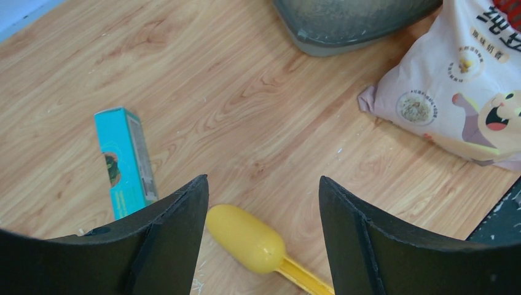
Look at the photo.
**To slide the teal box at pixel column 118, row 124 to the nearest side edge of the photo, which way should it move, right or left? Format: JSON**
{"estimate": "left"}

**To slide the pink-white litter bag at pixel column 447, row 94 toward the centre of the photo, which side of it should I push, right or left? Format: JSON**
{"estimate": "right"}

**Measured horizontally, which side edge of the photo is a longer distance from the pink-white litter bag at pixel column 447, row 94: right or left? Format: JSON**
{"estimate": "left"}

